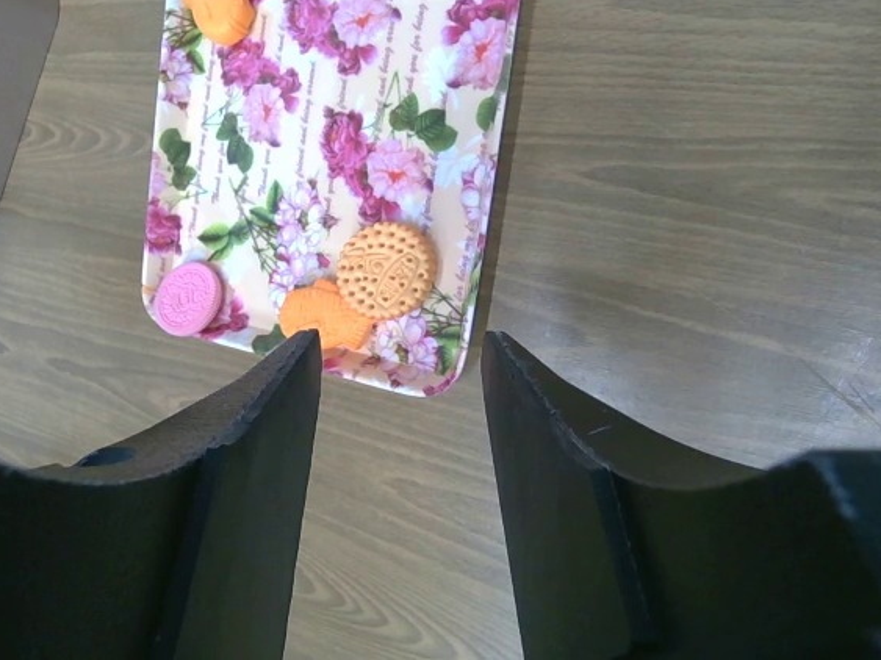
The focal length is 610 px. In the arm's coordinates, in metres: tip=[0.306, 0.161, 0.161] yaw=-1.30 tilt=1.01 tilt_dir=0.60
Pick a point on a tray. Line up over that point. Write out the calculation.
Tray: pixel (352, 116)
Spot straight below the gripper: (545, 338)
Gap right in the image ≈ -0.092 m
Gap up in the image ≈ 0.113 m
Image right, in the arm's axes = (cos(yaw), sin(yaw)) = (cos(-1.30), sin(-1.30)) = (0.267, -0.964)
Image up, in the arm's axes = (-sin(yaw), cos(yaw)) = (0.964, 0.267)
Move = gap right × image right + gap up × image up = -0.092 × (0.267, -0.964) + 0.113 × (0.964, 0.267) = (0.084, 0.119) m
Target = tip + move = (0.306, 0.161) + (0.084, 0.119) = (0.390, 0.280) m
Distance to move = √(0.084² + 0.119²) = 0.146 m
Lined up before moving (within 0.02 m)? 0.146 ≥ 0.02, so no
